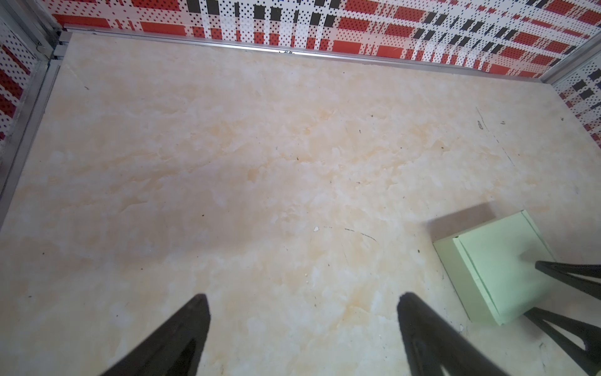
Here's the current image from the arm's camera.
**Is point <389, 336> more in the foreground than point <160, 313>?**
No.

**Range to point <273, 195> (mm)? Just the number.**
288

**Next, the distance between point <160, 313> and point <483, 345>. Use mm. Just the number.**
387

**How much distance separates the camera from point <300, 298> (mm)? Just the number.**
246

